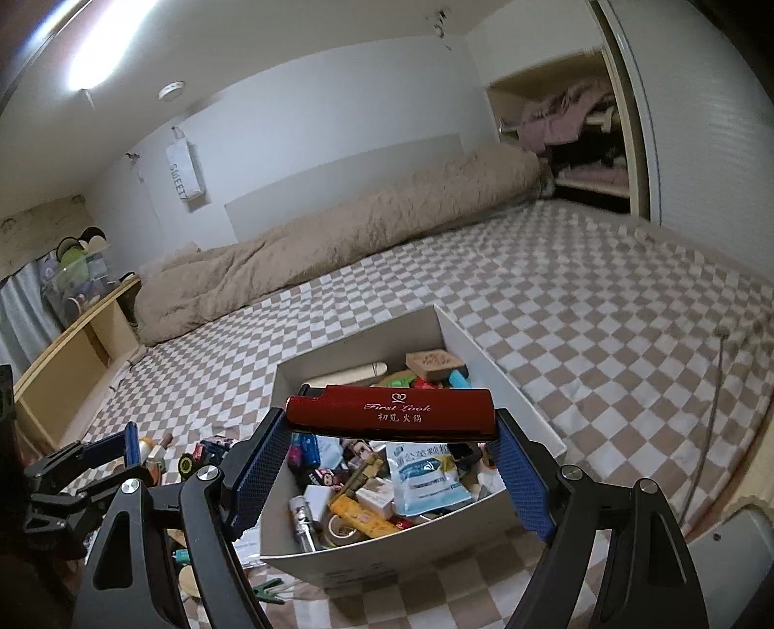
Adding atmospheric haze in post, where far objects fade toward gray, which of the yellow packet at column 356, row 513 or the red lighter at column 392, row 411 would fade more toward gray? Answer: The yellow packet
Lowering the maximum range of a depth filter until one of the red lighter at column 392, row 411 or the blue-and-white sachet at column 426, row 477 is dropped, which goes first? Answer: The blue-and-white sachet
